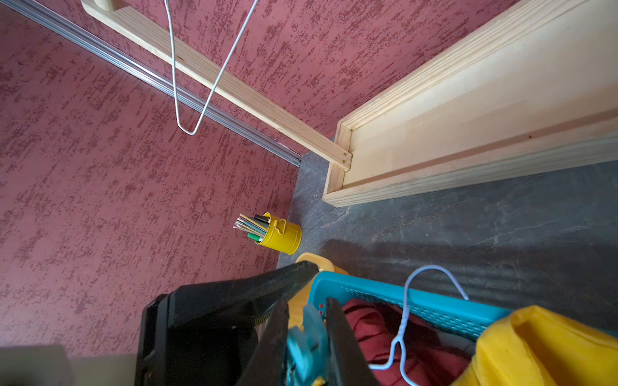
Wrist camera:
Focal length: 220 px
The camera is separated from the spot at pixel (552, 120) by 27.5 centimetres.
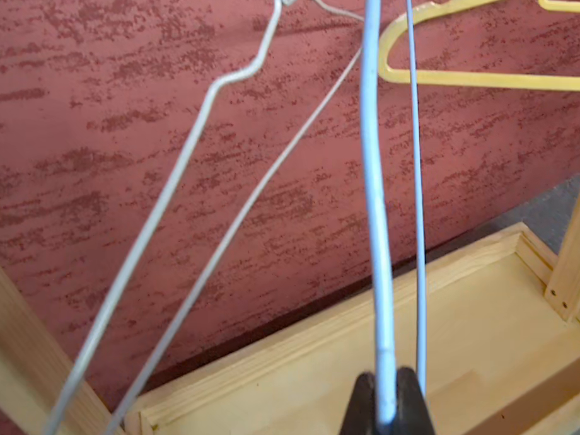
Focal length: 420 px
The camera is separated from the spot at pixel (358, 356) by 57.1 centimetres.
